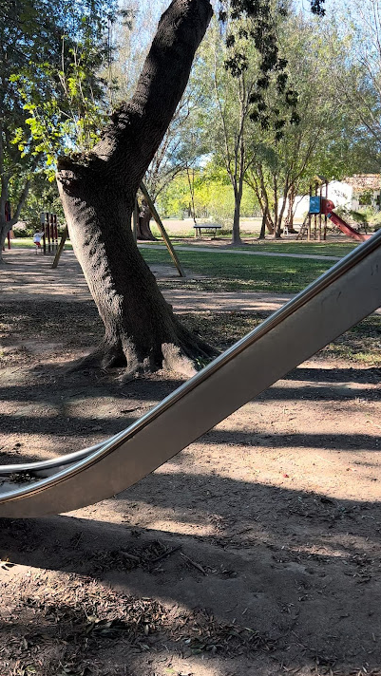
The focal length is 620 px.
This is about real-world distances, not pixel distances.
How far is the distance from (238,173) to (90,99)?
25134mm

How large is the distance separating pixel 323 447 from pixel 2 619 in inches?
80.3

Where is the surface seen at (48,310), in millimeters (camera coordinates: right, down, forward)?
(-1921, -367, 8466)

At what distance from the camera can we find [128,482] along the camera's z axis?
1.85 m

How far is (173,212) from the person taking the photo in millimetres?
75704

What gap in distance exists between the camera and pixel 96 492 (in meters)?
1.91

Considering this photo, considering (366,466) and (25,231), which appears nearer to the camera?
(366,466)

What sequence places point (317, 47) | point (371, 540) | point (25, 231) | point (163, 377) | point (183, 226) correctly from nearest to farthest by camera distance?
point (371, 540) → point (163, 377) → point (317, 47) → point (25, 231) → point (183, 226)

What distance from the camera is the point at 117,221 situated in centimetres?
499

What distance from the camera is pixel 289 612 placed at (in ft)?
6.34

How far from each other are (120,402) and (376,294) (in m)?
3.09

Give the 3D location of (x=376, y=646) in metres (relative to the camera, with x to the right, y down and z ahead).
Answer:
(0.53, 0.88, 1.77)

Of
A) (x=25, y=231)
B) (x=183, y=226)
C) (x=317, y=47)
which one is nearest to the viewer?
(x=317, y=47)

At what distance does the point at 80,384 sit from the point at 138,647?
10.2 feet

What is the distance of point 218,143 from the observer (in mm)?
29504

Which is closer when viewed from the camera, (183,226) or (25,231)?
(25,231)

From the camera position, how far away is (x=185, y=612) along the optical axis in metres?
1.95

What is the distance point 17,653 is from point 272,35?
7720 millimetres

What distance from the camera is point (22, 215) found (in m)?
37.5

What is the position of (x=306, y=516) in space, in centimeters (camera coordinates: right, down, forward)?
(49, 76, 264)

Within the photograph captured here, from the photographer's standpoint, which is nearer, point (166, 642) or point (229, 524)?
point (166, 642)

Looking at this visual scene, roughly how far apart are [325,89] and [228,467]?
30.0 m

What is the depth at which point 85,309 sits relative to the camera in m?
8.59
